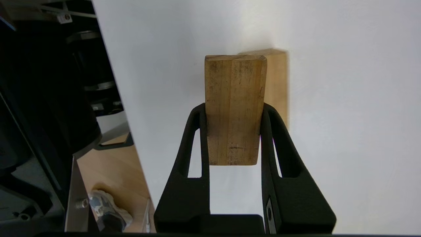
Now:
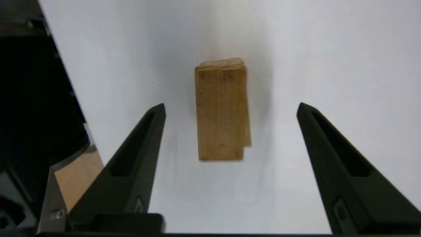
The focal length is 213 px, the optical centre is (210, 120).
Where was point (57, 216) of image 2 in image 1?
[82, 205]
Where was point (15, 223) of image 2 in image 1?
[43, 212]
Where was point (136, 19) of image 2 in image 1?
[182, 1]
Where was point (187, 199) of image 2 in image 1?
[215, 185]
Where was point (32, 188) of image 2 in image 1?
[59, 176]
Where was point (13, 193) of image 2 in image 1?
[42, 180]
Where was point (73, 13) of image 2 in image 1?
out of view
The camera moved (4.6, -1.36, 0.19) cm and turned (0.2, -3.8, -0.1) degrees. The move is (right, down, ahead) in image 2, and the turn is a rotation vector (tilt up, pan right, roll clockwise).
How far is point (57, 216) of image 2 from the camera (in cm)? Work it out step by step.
In image 1: (82, 205)
Lens distortion: small
With the camera's turn undone = (82, 205) rotated by (-0.2, 3.8, 0.1) degrees = (100, 203)
Shift in x = 100 − 57 = 43 px
Pixels from centre = 100 − 210 = -110 px
Depth = (focal length × move right − pixels from centre × move ahead) / shift = (213 × 4.6 − (-110) × 0.19) / 43 = (979.8 − (-20.9)) / 43 = 1000.7 / 43 = 23.3 cm
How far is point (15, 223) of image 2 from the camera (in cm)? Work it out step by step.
In image 1: (43, 212)
Lens distortion: small
With the camera's turn undone = (43, 212) rotated by (-0.2, 3.8, 0.1) degrees = (64, 208)
Shift in x = 64 − 15 = 49 px
Pixels from centre = 64 − 210 = -146 px
Depth = (focal length × move right − pixels from centre × move ahead) / shift = (213 × 4.6 − (-146) × 0.19) / 49 = (979.8 − (-27.74)) / 49 = 1007.54 / 49 = 20.6 cm
